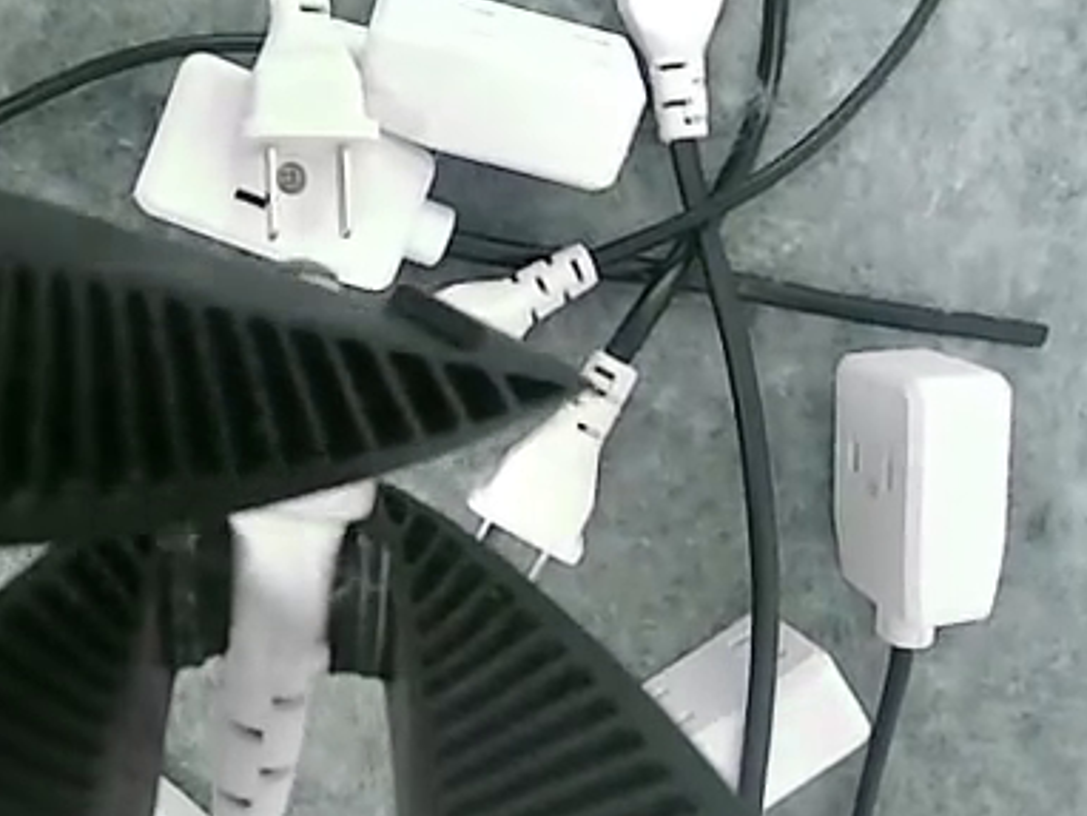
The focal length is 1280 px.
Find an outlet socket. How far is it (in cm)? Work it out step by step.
Pixel: (920, 450)
Opposite edges: (923, 348), (923, 649)
Apparent span = 649 - 348 = 301 px
True span ≈ 5.8 cm
Distance from the camera = focal length · true span / apparent span = 1280 · 5.8 / 301 = 24.7 cm
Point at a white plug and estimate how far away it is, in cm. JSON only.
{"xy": [277, 661], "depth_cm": 12.8}
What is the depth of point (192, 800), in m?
0.253
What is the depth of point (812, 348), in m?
0.259
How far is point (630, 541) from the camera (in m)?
0.259
